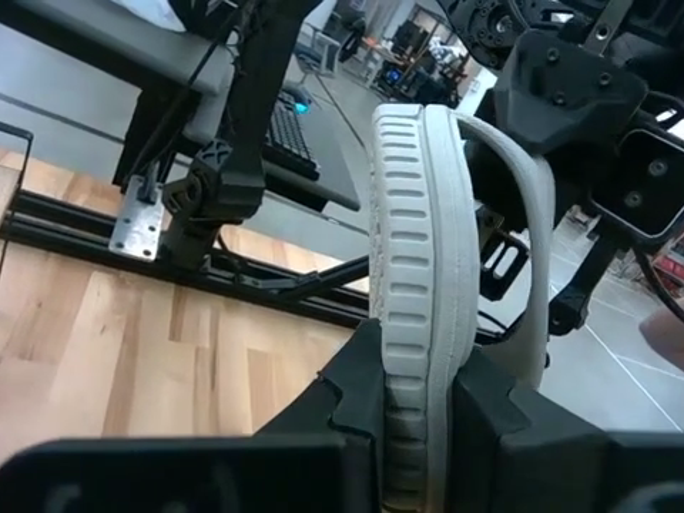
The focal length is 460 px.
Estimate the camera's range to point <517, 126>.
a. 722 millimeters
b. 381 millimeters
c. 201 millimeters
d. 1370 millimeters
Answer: c.
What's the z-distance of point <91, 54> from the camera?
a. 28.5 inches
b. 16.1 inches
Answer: a.
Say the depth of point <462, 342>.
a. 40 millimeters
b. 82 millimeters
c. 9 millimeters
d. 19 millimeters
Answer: b.
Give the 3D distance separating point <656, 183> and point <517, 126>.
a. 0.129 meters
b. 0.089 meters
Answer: b.
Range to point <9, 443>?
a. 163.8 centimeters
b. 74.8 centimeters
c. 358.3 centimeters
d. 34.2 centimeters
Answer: d.
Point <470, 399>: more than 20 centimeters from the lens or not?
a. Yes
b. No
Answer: b.
